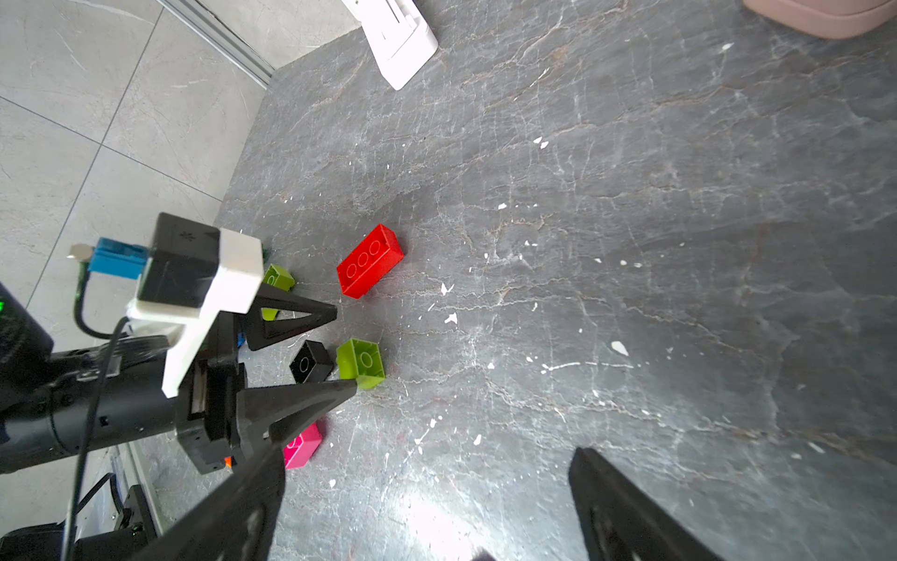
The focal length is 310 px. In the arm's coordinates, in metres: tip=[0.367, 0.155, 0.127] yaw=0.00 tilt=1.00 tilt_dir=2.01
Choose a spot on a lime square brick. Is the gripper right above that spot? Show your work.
Lime square brick: at (359, 361)
Spot straight below the gripper: (545, 443)
Error right in the picture ≈ -0.136 m
Error up in the picture ≈ 0.053 m
Picture right, in the arm's axes = (cos(yaw), sin(yaw)) = (cos(0.00), sin(0.00)) = (1.000, 0.000)
Picture up, in the arm's axes = (-sin(yaw), cos(yaw)) = (0.000, 1.000)
Move = error right · picture right + error up · picture up = -0.136 · (1.000, 0.000) + 0.053 · (0.000, 1.000) = (-0.136, 0.053) m
New position = tip + move = (0.367, 0.155) + (-0.136, 0.053) = (0.231, 0.208) m
Distance to move = √((-0.136)² + 0.053²) = 0.146 m
Lined up (within 0.02 m)? 0.146 ≥ 0.02, so no
